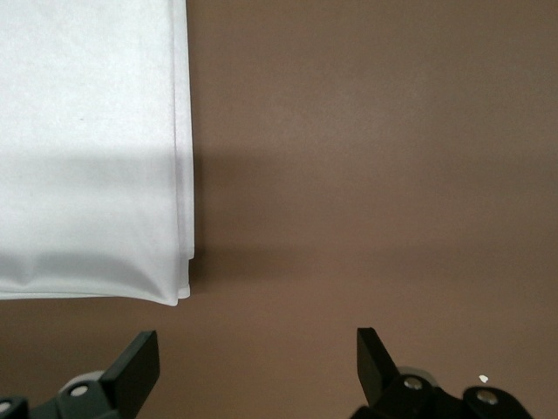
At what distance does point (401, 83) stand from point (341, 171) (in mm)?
93

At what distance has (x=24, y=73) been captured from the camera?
271mm

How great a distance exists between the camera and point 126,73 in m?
0.274

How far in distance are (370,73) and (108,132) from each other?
229 mm

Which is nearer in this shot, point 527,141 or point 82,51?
point 82,51

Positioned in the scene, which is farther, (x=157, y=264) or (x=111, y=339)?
(x=111, y=339)

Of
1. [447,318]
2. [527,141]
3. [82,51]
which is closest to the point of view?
[82,51]

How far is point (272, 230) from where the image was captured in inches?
12.27

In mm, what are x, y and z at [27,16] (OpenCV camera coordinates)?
(-199, -153, 264)

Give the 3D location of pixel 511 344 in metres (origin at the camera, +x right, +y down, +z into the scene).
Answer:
(0.242, 0.140, 0.351)

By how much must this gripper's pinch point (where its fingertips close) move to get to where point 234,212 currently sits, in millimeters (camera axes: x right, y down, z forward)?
(-31, -58, 143)

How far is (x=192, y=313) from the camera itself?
0.321m

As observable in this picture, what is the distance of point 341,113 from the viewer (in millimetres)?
296

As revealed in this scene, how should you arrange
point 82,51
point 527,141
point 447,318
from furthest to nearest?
point 447,318
point 527,141
point 82,51

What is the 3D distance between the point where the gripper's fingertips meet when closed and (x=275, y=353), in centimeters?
19.0

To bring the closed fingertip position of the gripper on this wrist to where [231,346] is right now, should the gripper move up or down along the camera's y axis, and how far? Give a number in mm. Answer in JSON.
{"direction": "down", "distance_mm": 74}

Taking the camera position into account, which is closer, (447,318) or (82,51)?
(82,51)

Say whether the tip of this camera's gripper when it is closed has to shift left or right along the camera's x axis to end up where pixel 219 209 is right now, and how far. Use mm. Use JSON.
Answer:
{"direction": "left", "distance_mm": 45}

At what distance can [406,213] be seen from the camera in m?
0.317

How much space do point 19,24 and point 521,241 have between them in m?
0.482

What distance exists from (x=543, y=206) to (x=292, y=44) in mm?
284

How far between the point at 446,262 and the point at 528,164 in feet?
0.391

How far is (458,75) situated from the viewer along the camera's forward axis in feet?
0.973

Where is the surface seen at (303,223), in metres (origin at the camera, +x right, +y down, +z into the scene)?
(0.021, 0.011, 0.312)

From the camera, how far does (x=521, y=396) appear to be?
363 millimetres

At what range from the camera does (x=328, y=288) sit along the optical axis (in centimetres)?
32.6

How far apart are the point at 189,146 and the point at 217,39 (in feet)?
0.299
